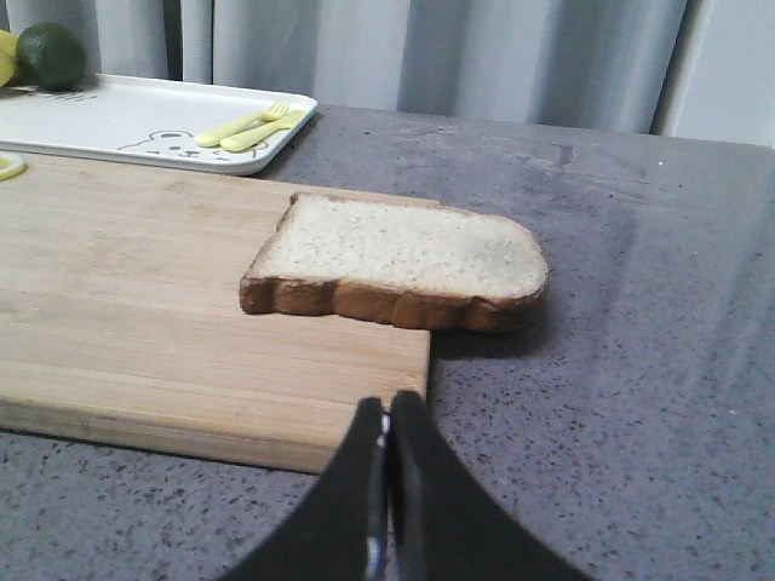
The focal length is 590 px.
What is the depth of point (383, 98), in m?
0.738
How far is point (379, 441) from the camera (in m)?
0.094
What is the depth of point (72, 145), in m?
0.454
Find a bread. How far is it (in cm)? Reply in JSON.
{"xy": [400, 259], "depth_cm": 28.6}
